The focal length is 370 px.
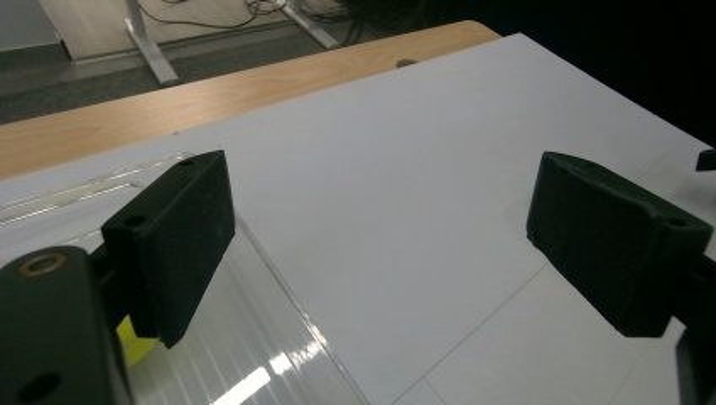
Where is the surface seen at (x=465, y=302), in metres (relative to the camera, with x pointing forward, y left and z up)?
(0.284, -0.083, -0.078)

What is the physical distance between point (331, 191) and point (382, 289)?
0.10m

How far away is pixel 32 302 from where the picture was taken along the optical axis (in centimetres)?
5.5

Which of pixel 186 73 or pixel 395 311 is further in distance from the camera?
pixel 186 73

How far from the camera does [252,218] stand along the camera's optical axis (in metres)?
0.30

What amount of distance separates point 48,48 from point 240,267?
5.634ft

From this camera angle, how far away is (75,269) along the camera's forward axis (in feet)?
0.20

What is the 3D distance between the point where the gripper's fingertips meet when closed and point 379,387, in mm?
176

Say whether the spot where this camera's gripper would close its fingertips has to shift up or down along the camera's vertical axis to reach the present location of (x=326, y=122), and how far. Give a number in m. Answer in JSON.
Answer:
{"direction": "up", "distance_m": 0.083}

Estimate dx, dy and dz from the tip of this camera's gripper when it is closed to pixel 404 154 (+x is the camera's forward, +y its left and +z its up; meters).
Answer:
(0.278, -0.044, 0.046)

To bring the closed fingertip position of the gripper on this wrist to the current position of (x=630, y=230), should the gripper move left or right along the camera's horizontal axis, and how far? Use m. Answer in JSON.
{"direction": "right", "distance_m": 0.047}

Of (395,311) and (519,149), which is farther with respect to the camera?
(519,149)

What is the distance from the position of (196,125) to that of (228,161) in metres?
0.09

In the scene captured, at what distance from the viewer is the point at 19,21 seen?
134.1 cm

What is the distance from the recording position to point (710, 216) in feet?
1.34

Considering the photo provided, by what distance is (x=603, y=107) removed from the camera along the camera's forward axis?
1.750 ft

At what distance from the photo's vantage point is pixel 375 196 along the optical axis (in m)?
0.34

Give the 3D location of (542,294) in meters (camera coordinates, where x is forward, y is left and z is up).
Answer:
(0.303, -0.154, -0.076)

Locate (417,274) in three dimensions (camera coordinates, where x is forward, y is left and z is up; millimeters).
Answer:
(294, -48, -57)

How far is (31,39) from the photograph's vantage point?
138.9 cm

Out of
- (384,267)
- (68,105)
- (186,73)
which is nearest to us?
(384,267)

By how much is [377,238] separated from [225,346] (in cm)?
14.1

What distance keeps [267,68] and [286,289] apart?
33.4cm

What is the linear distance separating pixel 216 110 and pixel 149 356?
0.922ft

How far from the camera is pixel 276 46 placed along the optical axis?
1.84 metres

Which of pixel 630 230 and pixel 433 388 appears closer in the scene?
pixel 630 230

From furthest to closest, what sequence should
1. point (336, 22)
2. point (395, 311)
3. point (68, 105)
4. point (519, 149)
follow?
point (336, 22) > point (68, 105) > point (519, 149) > point (395, 311)
